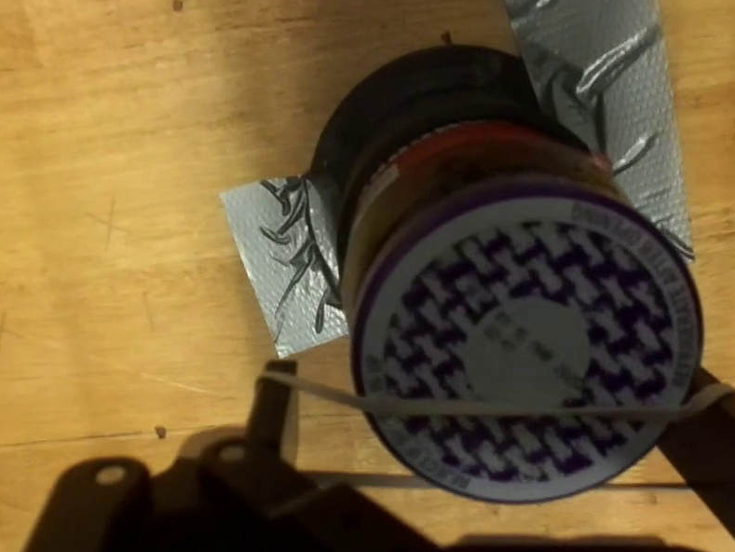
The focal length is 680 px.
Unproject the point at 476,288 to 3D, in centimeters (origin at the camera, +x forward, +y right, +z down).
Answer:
(13.1, 2.1, 0.2)

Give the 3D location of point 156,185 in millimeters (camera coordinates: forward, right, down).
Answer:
(261, -81, -35)

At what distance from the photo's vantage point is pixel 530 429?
137 mm

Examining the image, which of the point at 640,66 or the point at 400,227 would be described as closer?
the point at 400,227

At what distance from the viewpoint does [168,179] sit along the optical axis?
0.852ft

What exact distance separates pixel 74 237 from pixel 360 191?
0.138 metres

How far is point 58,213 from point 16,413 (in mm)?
95

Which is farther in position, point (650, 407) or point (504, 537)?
point (504, 537)

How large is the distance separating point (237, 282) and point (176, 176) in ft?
0.155

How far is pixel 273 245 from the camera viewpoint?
10.54 inches

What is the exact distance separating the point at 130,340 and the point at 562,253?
0.208 metres

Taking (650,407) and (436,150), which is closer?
(650,407)

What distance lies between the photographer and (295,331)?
0.279 metres

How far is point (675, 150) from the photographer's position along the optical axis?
0.834ft

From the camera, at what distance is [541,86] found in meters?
0.243

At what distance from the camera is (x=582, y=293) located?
129 millimetres

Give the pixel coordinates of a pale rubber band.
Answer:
[480, 407]

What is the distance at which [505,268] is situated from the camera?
0.129 metres
